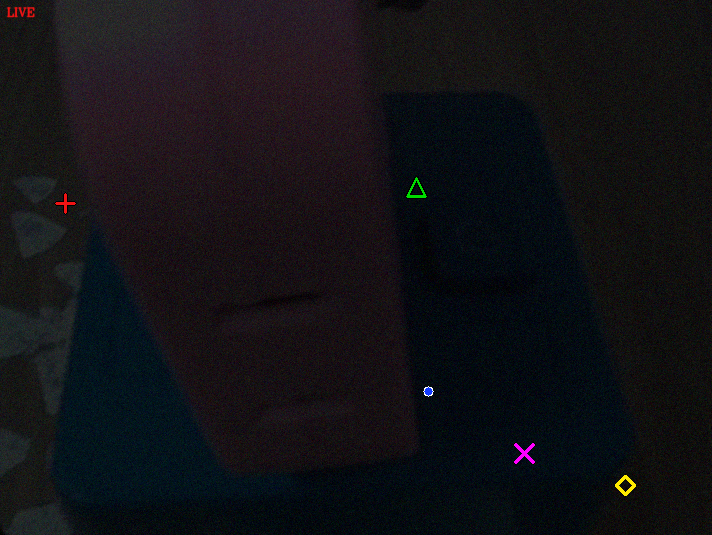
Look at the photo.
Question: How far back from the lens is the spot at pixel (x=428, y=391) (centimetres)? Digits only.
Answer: 9.6

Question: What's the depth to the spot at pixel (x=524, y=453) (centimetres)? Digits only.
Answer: 9.2

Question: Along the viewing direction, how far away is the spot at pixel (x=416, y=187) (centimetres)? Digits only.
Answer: 11.5

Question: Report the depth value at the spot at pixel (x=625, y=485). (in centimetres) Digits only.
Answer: 18.5

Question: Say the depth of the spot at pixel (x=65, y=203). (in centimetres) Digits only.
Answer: 24.3

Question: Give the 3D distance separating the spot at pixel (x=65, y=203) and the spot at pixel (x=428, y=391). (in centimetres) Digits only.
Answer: 17.3

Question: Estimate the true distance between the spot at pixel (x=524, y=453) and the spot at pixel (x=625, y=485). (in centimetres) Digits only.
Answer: 10.4

